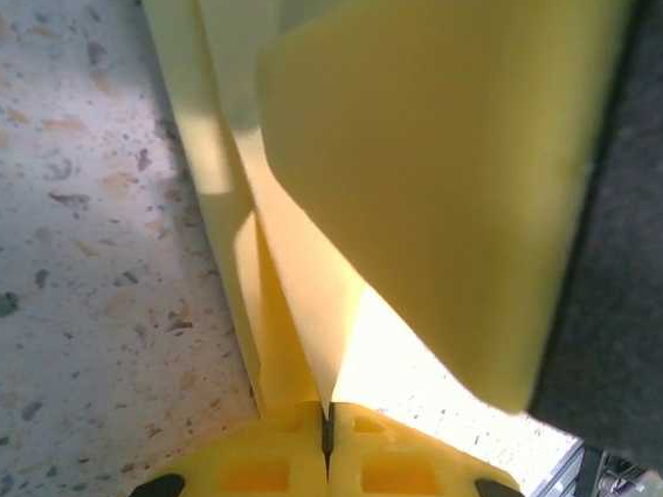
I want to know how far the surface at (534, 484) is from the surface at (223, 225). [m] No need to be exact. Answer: ~0.23 meters.
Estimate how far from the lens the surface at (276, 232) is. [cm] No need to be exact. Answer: ~7 centimeters.
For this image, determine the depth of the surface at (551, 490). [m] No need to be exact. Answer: ~0.25 meters.
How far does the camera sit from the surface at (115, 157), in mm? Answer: ~59 millimeters.
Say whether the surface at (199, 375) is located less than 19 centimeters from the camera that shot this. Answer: Yes.
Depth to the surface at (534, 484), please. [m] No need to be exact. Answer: ~0.22 meters.
